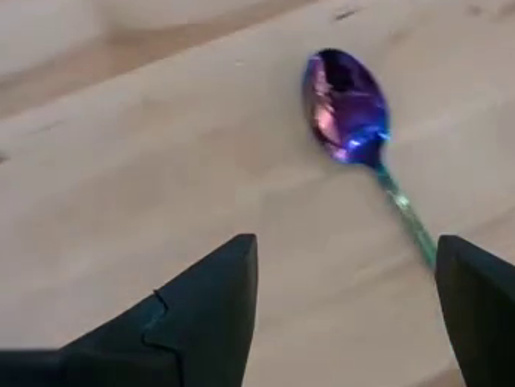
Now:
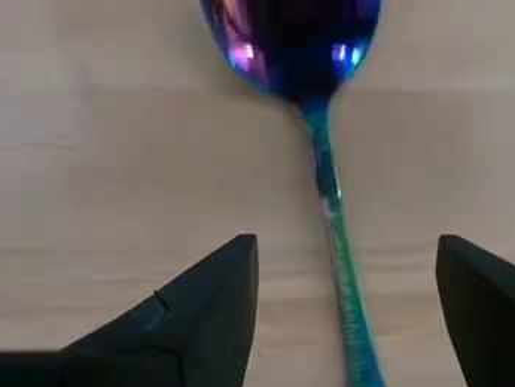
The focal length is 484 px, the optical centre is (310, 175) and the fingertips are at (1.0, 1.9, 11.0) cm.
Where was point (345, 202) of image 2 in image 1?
[408, 203]
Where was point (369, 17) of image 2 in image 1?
[384, 108]
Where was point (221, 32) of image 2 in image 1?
[324, 147]
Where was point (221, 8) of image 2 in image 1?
[321, 135]
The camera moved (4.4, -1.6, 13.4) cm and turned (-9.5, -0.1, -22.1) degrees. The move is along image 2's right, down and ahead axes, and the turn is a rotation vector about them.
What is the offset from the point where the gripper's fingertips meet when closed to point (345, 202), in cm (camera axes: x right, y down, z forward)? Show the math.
Match in image 1: (408, 203)
Lens distortion: small
Corrected for the turn = (408, 203) rotated by (9.5, 0.1, 22.1) degrees = (406, 160)
Disparity in x = 406 - 345 = 61 px
Pixels from centre = 406 - 310 = 96 px
Depth = (focal length * move right - pixels from centre * move ahead) / disparity = (484 * 4.4 - 96 * 13.4) / 61 = (2129.6 - 1286.4) / 61 = 843.2 / 61 = 13.8 cm
Right of the camera = (x - centre x) * depth / focal length = (345 - 310) * 13.8 / 484 = 1.0 cm
Down from the camera = (y - centre y) * depth / focal length = (202 - 175) * 13.8 / 484 = 0.8 cm
From the fingertips = (right, down, depth) - fingertips = (1.0, 0.8, 13.8) - (1.0, 1.9, 11.0) = (0.0, -1.1, 2.8) cm
Would the fingertips close on that exact spot? no
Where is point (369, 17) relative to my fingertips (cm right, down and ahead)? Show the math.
Match in image 1: (384, 108)
Lens distortion: small
Corrected for the turn = (384, 108) rotated by (9.5, 0.1, 22.1) degrees = (423, 60)
Disparity in x = 423 - 369 = 54 px
Pixels from centre = 423 - 310 = 113 px
Depth = (focal length * move right - pixels from centre * move ahead) / disparity = (484 * 4.4 - 113 * 13.4) / 54 = (2129.6 - 1514.2) / 54 = 615.4 / 54 = 11.4 cm
Right of the camera = (x - centre x) * depth / focal length = (369 - 310) * 11.4 / 484 = 1.4 cm
Down from the camera = (y - centre y) * depth / focal length = (17 - 175) * 11.4 / 484 = -3.7 cm
From the fingertips = (right, down, depth) - fingertips = (1.4, -3.7, 11.4) - (1.0, 1.9, 11.0) = (0.4, -5.6, 0.4) cm
Would the fingertips close on that exact spot? no
